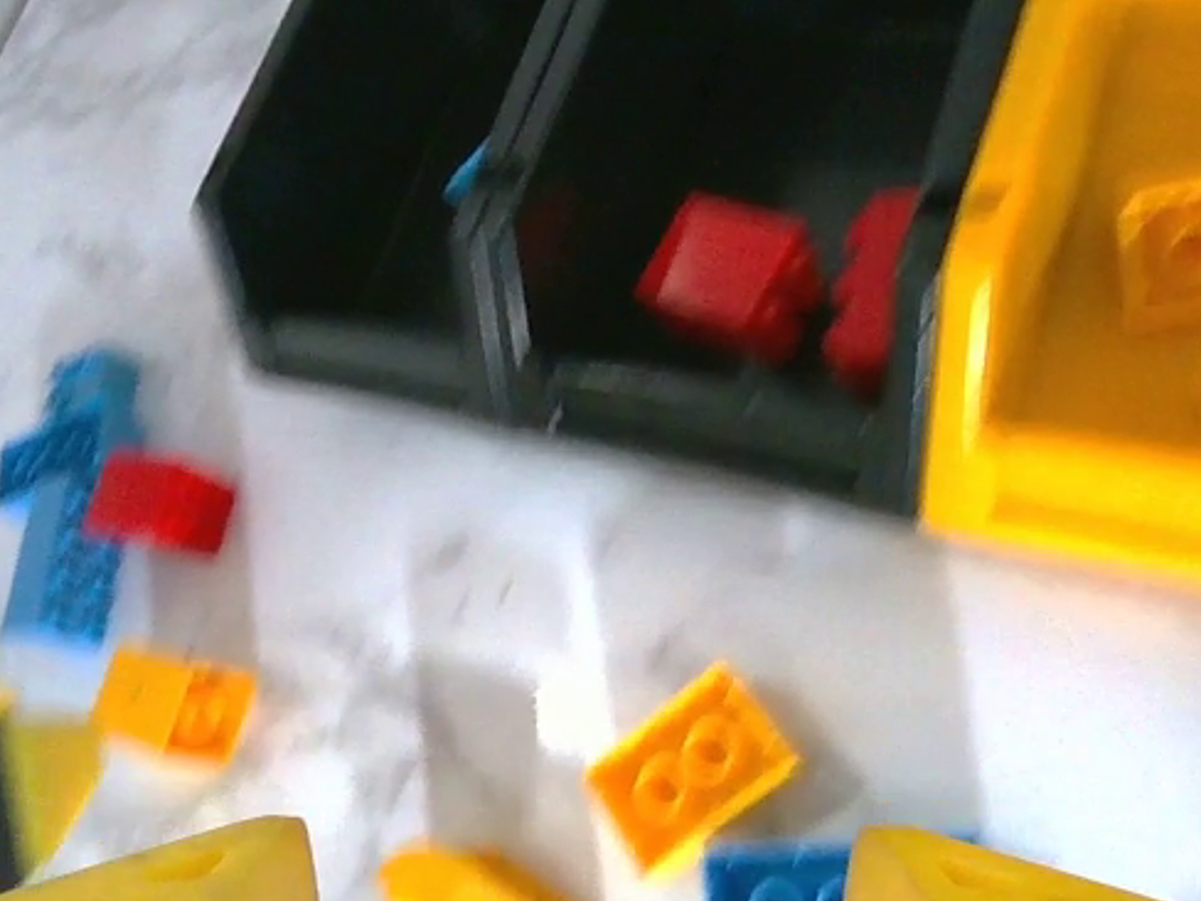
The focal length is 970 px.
**Suppose the lens faces north horizontally: is the yellow bin @ (1185,57) more to the west or east of the image centre?
1. east
2. west**
1

**Where would you grab the yellow bin @ (1185,57), its right or left side, to pull it in toward the middle of the image?
1. right
2. left**
2

